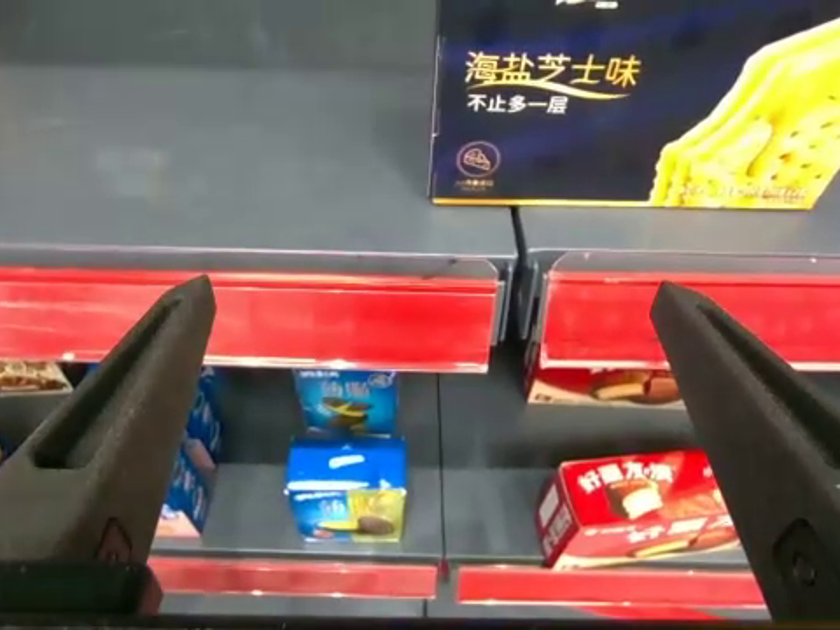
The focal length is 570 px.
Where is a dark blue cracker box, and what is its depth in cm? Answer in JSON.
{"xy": [347, 473], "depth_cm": 48.1}
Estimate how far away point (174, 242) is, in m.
0.23
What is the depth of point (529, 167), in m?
0.23
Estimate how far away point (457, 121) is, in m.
0.22
